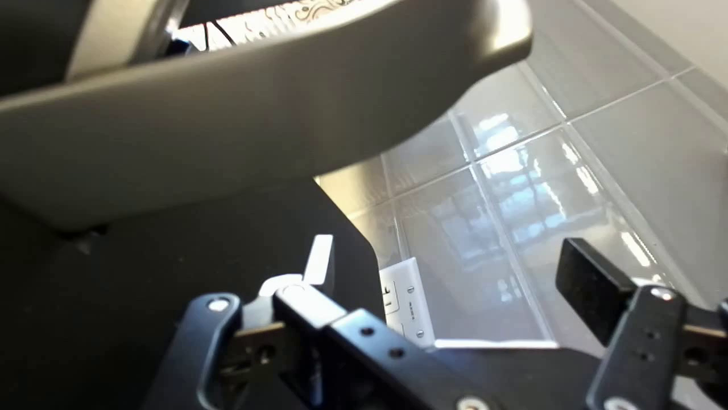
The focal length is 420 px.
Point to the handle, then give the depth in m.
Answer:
(285, 102), 0.079 m

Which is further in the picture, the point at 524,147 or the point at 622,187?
the point at 524,147

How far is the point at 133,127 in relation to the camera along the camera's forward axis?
0.261ft

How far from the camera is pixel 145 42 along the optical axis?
0.246ft

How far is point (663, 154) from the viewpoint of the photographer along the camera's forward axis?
0.38 meters

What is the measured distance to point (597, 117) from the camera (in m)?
0.43

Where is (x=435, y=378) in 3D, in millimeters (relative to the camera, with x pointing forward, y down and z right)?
(75, 31, 12)

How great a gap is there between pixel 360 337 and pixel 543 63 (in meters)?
0.53

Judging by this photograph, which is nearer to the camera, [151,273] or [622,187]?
[151,273]

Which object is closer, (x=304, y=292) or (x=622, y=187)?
(x=304, y=292)

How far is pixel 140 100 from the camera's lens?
76 mm

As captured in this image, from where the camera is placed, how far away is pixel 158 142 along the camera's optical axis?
0.08 meters

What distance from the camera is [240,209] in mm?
173

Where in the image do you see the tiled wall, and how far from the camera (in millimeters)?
(455, 228), 439 millimeters

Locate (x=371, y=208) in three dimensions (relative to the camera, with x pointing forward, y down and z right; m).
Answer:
(0.515, 0.003, 0.005)

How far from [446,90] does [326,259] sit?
6.8cm

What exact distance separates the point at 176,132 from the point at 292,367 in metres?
0.07

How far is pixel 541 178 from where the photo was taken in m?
0.42
